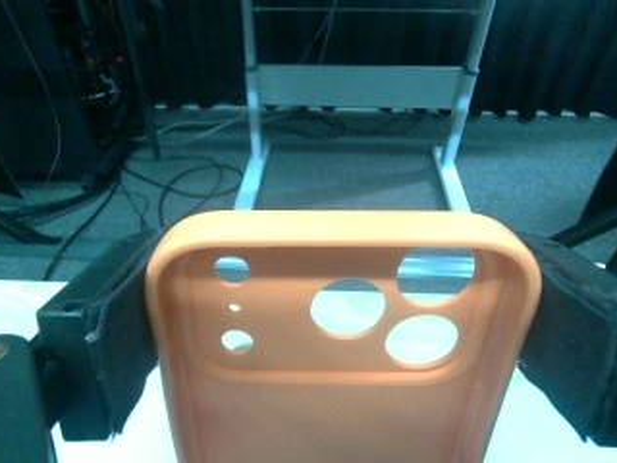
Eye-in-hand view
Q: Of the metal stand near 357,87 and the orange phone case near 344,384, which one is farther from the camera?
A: metal stand
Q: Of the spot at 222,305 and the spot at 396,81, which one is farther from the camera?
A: spot at 396,81
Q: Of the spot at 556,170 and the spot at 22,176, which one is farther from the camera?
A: spot at 556,170
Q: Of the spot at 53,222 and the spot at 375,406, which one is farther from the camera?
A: spot at 53,222
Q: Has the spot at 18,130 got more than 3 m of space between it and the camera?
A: No.
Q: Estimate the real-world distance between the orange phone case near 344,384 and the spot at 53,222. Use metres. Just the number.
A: 1.60
